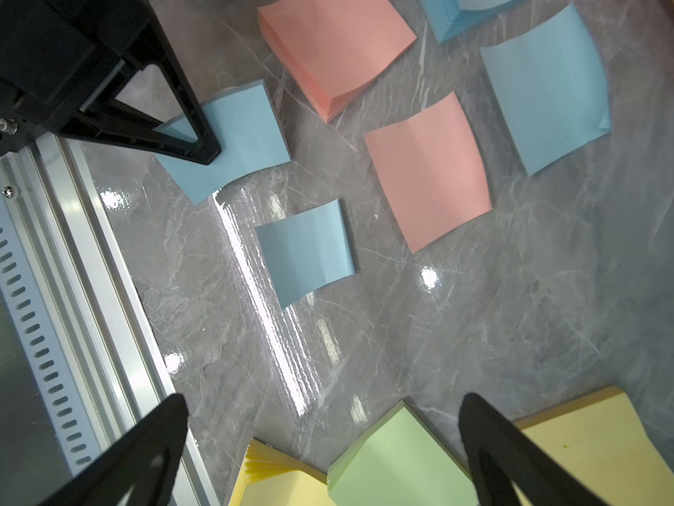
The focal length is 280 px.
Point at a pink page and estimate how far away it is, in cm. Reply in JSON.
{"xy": [429, 165], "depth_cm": 19.3}
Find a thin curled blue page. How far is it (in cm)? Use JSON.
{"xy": [241, 117], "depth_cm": 17.4}
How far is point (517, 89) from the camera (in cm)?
17.7
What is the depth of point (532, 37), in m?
0.179
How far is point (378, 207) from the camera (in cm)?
20.1
